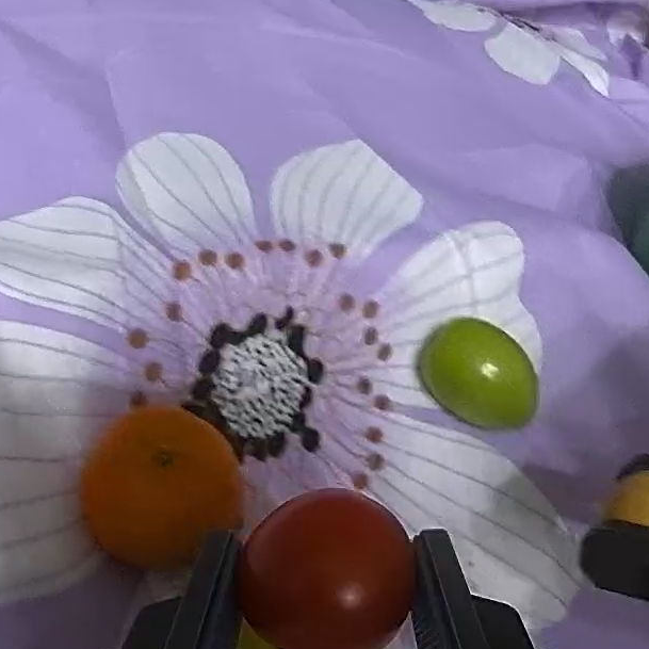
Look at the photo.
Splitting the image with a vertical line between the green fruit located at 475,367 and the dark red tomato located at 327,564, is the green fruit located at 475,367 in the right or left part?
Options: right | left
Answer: right
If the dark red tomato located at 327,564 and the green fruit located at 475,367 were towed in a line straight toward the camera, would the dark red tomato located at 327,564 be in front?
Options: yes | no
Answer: yes
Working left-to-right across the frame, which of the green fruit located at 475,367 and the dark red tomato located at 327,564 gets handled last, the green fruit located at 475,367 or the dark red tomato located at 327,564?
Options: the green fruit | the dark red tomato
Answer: the green fruit
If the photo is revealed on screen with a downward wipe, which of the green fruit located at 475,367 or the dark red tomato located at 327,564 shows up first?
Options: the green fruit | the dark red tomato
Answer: the green fruit
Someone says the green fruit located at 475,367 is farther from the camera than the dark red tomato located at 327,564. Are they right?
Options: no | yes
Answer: yes
